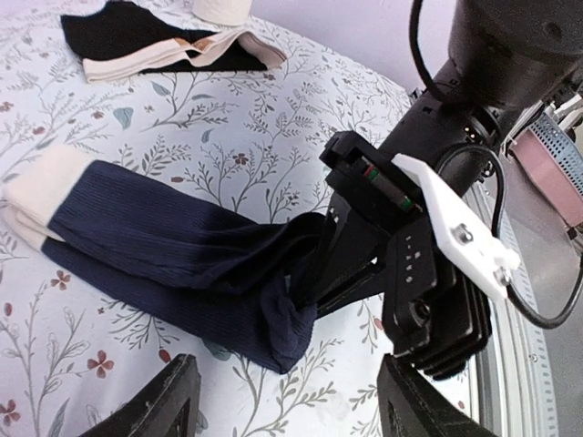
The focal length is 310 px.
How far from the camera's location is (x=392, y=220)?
0.451 ft

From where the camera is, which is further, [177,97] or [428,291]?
[177,97]

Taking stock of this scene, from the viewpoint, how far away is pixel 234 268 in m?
0.179

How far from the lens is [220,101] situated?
0.307m

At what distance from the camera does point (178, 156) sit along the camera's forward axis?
0.782 feet

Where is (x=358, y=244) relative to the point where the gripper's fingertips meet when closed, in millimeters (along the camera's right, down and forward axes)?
(33, -37, 52)

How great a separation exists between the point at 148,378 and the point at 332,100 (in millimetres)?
390

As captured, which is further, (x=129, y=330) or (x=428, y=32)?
(x=428, y=32)

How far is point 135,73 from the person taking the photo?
28.5 cm

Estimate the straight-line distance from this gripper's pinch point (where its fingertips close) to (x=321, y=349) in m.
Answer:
0.099

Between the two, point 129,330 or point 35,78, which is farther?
point 35,78

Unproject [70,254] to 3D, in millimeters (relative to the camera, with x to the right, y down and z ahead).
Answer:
(-129, 24, 151)

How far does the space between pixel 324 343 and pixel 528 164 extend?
2.502 ft

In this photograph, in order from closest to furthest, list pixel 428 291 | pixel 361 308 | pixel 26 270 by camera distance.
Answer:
pixel 428 291
pixel 26 270
pixel 361 308

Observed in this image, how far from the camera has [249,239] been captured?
0.196 meters

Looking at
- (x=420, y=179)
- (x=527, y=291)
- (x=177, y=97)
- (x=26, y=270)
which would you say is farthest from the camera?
(x=527, y=291)

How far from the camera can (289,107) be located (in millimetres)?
350

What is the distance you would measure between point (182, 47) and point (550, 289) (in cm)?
61.7

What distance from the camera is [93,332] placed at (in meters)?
0.136

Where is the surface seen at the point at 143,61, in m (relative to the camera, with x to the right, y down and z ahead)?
(-0.157, -0.165, 0.283)

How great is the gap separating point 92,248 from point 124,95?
17.8cm

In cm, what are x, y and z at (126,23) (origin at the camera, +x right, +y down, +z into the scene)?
(-22.0, -25.8, 32.5)

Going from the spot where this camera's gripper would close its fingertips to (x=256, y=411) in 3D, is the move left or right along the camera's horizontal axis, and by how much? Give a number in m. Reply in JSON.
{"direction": "left", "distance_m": 0.018}

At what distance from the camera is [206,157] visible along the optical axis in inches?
9.77

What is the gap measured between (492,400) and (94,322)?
12.85 inches

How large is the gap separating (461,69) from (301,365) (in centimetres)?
18.2

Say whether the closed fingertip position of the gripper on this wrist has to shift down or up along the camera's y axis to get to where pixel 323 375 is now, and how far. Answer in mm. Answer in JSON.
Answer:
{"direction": "down", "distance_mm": 48}
